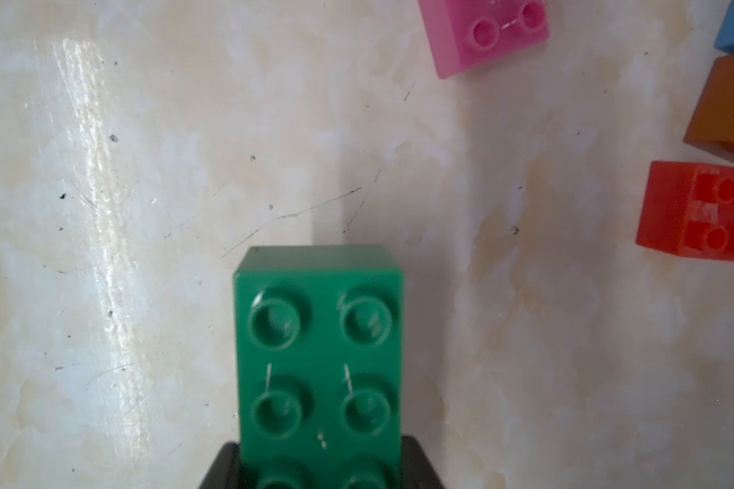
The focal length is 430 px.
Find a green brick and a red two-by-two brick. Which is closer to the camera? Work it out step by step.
Green brick: at (318, 297), depth: about 7.7 cm
Red two-by-two brick: at (706, 207), depth: about 15.4 cm
Compare the depths: 7.7 < 15.4
Closer to the camera: green brick
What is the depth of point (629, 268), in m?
0.17
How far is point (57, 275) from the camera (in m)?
0.15
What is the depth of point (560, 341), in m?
0.17
